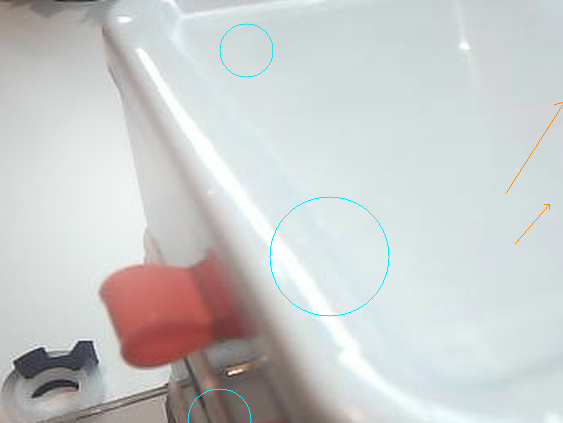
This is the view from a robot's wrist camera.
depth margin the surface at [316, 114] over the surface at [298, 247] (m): 0.03
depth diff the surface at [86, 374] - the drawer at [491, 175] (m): 0.30
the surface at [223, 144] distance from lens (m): 0.11
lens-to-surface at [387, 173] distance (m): 0.10
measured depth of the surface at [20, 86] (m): 0.70
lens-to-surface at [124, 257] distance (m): 0.49
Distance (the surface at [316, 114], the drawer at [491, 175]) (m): 0.03
